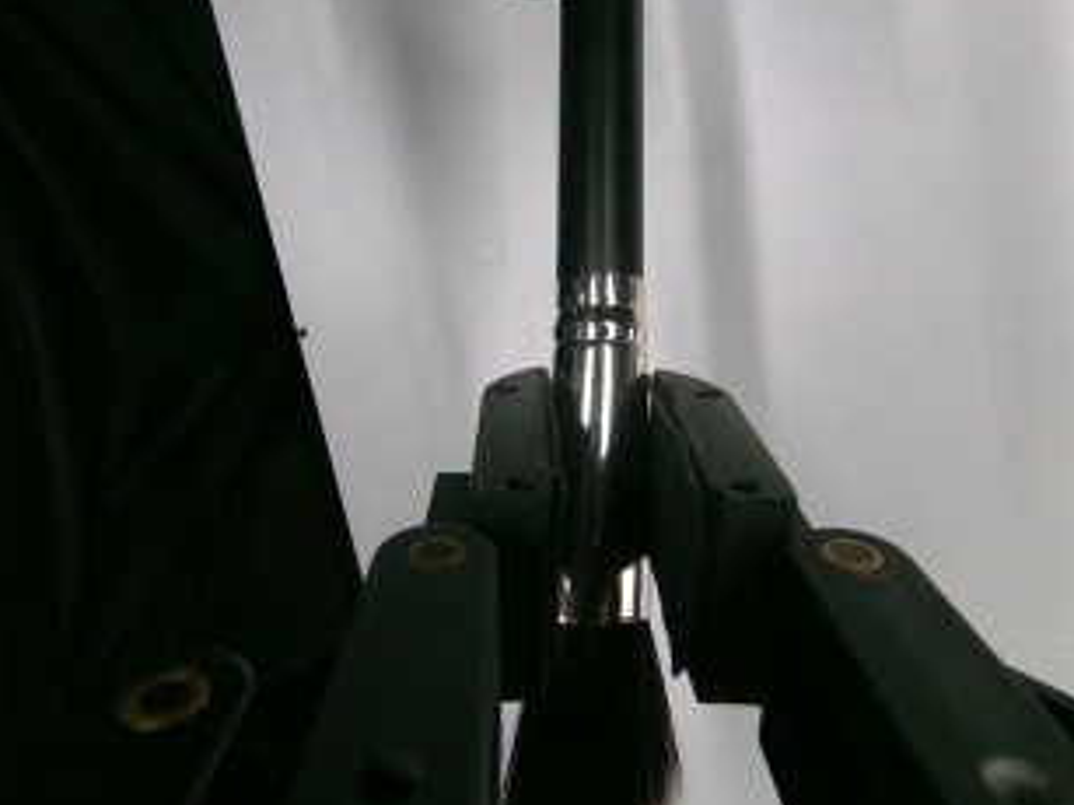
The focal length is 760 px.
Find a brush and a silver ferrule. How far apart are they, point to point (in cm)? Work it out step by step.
Brush: at (592, 761), depth ≈ 7.9 cm
Silver ferrule: at (599, 323), depth ≈ 8.5 cm
Difference in the image plane ≈ 4.6 cm
Depth difference = 8.5 - 7.9 = 0.6 cm
Distance = sqrt(difference in the image plane^2 + depth difference^2) = sqrt(4.6^2 + 0.6^2) = 4.6 cm
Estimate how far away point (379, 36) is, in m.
0.187
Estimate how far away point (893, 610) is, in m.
0.063
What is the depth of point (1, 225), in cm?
25.4
